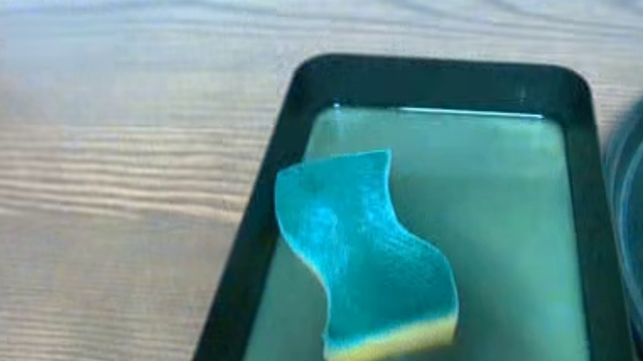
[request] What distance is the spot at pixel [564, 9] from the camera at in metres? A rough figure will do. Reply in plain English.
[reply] I'd say 0.45 m.
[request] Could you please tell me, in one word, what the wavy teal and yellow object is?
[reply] Sponge
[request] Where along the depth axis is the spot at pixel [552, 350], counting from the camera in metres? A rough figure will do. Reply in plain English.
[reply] Roughly 0.25 m from the viewpoint.
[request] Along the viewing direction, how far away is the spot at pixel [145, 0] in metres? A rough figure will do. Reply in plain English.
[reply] It's about 0.53 m away.
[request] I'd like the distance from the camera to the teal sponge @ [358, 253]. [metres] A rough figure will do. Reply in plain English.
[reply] I'd estimate 0.27 m.
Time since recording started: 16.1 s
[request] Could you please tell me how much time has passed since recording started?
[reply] 16.1 seconds
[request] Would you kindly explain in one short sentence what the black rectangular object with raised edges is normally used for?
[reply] It is a tray, normally used for holding or carrying things.
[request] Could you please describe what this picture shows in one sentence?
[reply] A wavy teal and yellow sponge rests on a black rectangular tray on a wooden surface, with part of a dark rounded object at the right edge.
